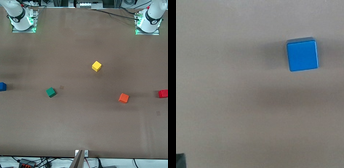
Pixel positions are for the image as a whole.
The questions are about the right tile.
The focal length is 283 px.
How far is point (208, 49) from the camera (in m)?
0.525
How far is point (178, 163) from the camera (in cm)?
13.9
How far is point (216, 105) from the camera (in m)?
0.548
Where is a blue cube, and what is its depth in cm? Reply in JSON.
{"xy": [303, 54], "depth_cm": 47.8}
